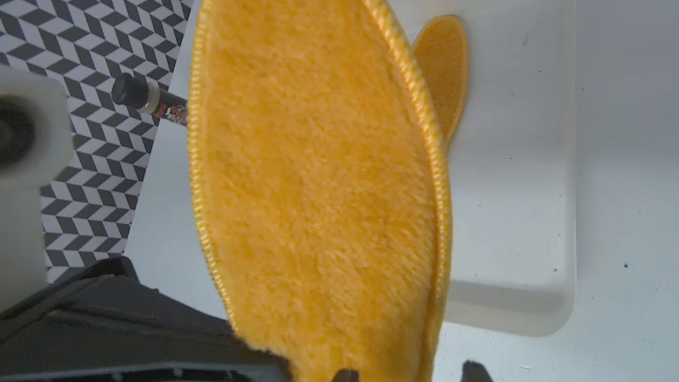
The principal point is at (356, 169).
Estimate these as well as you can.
- Find x, y, z, in centimetres, such that the raised yellow-orange insole is at the fingertip point plus (x, y, z) along the camera axes x right, y up, z backward.
= (-2.0, 5.8, -0.3)
